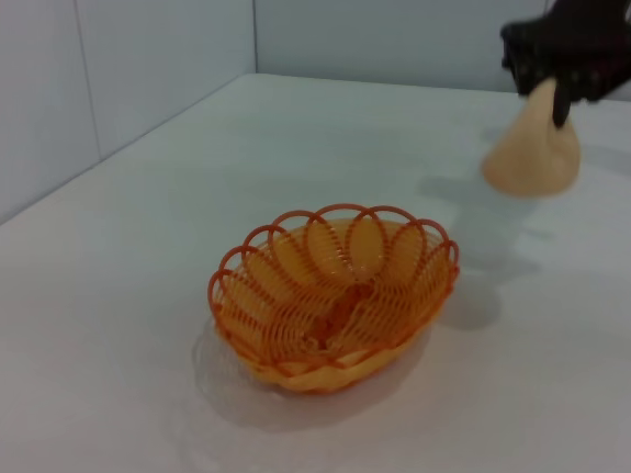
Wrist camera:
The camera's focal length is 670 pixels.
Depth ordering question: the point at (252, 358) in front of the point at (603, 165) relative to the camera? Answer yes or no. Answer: yes
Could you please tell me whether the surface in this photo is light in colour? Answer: Yes, the surface is a pale, whitish colour.
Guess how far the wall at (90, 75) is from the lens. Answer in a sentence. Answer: The camera depth at the wall at (90, 75) is 57.5 centimetres.
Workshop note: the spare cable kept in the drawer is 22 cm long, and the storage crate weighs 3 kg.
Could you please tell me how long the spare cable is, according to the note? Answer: 22 cm
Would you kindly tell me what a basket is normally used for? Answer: A basket is normally used for holding, serving or carrying items such as fruit or bread.
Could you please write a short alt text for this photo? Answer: An orange woven basket with a looped rim sits on a pale, smooth surface.
